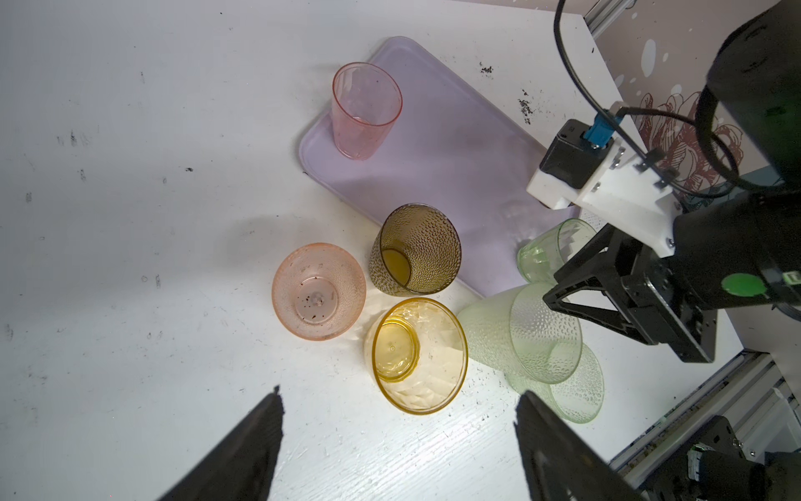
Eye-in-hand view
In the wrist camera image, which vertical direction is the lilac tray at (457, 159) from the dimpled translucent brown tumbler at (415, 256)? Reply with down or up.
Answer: Up.
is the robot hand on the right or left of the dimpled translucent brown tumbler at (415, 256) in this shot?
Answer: Left.
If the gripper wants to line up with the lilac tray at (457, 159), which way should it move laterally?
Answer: Right.
